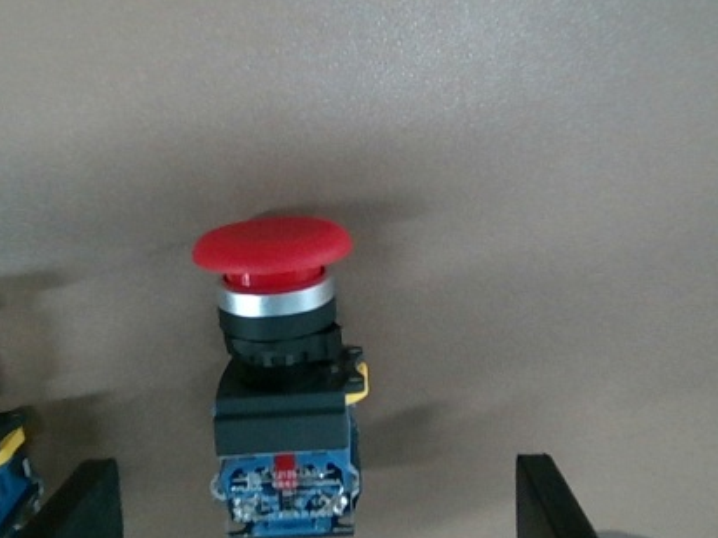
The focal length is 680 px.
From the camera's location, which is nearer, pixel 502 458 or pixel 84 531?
pixel 84 531

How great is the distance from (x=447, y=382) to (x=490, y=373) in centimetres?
1.3

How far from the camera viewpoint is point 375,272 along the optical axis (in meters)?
0.191

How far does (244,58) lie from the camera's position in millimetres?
176

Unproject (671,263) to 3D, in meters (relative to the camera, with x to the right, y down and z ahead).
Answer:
(0.089, -0.002, 0.192)

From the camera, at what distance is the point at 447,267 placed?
191mm

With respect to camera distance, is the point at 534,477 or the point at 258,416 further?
the point at 258,416

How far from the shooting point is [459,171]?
185mm

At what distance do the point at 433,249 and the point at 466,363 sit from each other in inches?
1.38

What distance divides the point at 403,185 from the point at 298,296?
1.76 inches

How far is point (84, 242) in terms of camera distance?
0.612ft

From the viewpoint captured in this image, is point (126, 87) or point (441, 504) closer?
point (126, 87)

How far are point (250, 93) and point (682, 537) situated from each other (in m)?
0.185

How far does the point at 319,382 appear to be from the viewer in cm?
17.4

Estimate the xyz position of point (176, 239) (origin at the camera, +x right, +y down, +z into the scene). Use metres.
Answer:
(-0.050, -0.008, 0.187)

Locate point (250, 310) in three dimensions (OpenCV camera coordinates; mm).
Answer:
(-26, 10, 164)

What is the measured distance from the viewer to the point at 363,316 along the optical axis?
194mm

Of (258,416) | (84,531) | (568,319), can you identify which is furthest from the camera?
(568,319)

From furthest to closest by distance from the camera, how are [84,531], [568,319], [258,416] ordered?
[568,319] > [258,416] > [84,531]

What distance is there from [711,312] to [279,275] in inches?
4.95

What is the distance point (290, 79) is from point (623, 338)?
0.394ft

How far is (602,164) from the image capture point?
185mm

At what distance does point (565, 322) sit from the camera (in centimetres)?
19.5
